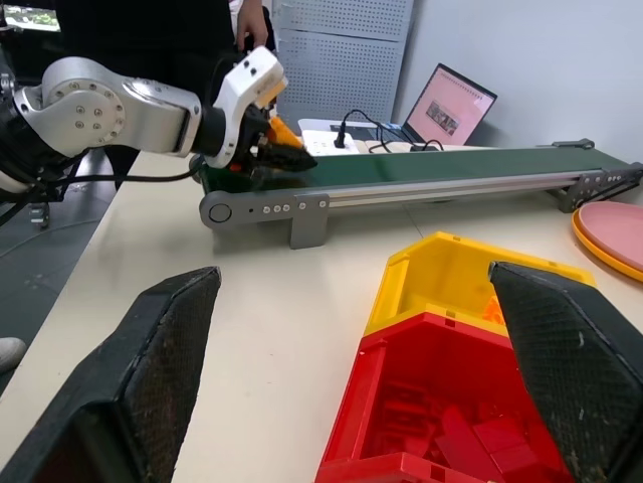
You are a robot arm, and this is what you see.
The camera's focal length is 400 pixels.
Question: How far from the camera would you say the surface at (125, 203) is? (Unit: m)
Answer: It's roughly 0.499 metres from the lens.

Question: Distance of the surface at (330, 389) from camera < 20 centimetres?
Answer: nope

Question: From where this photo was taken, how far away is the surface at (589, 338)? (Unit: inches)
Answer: It's about 2.6 inches away.

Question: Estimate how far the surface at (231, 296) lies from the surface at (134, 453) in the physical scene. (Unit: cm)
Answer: ~33.5 centimetres

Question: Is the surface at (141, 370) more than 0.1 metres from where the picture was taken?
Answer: nope

